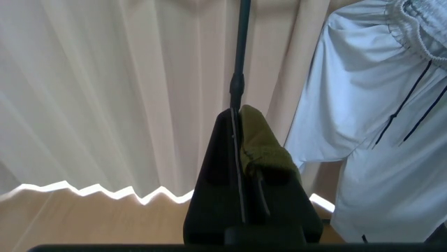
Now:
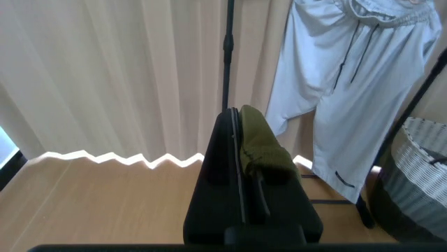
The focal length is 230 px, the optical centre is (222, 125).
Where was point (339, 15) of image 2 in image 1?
[396, 49]
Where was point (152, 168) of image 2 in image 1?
[144, 203]
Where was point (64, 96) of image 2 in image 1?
[35, 127]
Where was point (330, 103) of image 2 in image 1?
[367, 158]
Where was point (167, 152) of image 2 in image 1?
[162, 185]
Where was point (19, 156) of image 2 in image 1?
out of view
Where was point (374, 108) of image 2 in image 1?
[437, 178]
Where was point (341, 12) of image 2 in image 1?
[399, 47]
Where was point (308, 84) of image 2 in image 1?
[338, 131]
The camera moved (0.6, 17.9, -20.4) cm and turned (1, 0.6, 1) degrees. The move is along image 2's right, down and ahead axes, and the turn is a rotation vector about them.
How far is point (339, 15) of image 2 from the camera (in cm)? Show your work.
Match in image 1: (396, 49)
Lens distortion: small
Without the rotation = (396, 49) rotated by (-1, -0.6, -1) degrees = (390, 51)
Disparity in x = 390 − 339 = 51 px
Pixels from centre = 390 − 222 = 168 px
Depth = (focal length × move right − pixels from centre × move ahead) ÷ disparity = (230 × 0.6 − 168 × (-20.4)) ÷ 51 = (138 − (-3427.2)) ÷ 51 = 3565.2 ÷ 51 = 69.9 cm
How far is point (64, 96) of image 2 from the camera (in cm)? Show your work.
Match in image 1: (35, 127)
Lens distortion: small
Without the rotation = (35, 127) rotated by (-1, -0.6, -1) degrees = (31, 134)
Disparity in y = 134 − 96 = 38 px
Pixels from centre = 134 − 125 = 9 px
Depth = (focal length × move down − pixels from centre × move ahead) ÷ disparity = (230 × 17.9 − 9 × (-20.4)) ÷ 38 = (4117 − (-183.6)) ÷ 38 = 4300.6 ÷ 38 = 113.2 cm
